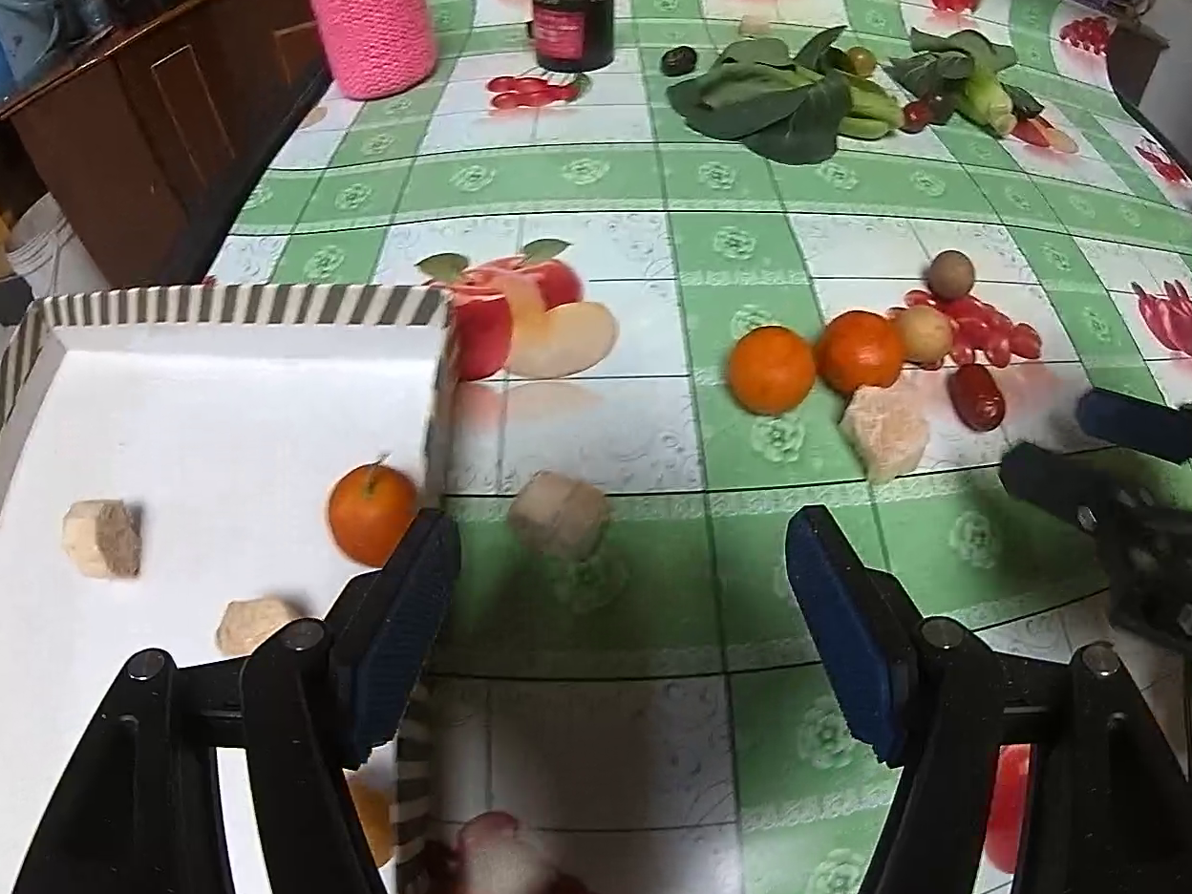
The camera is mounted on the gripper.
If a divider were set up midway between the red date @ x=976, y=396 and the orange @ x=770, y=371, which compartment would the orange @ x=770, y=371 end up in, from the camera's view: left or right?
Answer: left
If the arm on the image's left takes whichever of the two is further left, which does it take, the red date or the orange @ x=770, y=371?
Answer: the orange
